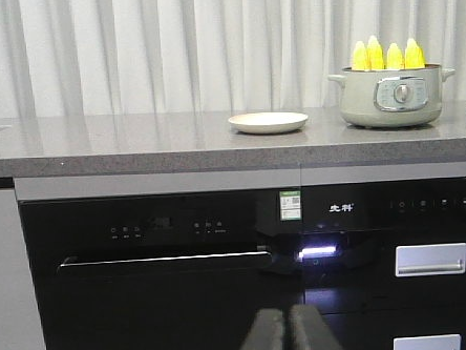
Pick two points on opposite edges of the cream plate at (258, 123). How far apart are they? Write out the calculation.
Real span ≈ 17.6 cm
Edges: (230, 123), (304, 123)
Span in the image = 304 − 230 = 74 px
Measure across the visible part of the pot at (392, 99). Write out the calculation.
Real span ≈ 12.5 cm
Edges: (391, 69), (394, 126)
Span in the image = √((394 − 391)² + (126 − 69)²) = 57 px
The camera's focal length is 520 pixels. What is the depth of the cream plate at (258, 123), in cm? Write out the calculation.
Distance from the camera = focal length × real span ÷ span in the image = 520 × 17.6 ÷ 74 = 123.7 cm
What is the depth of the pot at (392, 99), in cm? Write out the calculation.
Distance from the camera = focal length × real span ÷ span in the image = 520 × 12.5 ÷ 57 = 114.0 cm
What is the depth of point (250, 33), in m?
1.60
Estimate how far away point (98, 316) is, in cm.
116.5
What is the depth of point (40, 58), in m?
1.61
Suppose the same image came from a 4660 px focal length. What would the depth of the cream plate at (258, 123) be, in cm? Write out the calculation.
Distance from the camera = focal length × real span ÷ span in the image = 4660 × 17.6 ÷ 74 = 1108.3 cm
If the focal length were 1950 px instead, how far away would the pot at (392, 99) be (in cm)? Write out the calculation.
Distance from the camera = focal length × real span ÷ span in the image = 1950 × 12.5 ÷ 57 = 427.6 cm
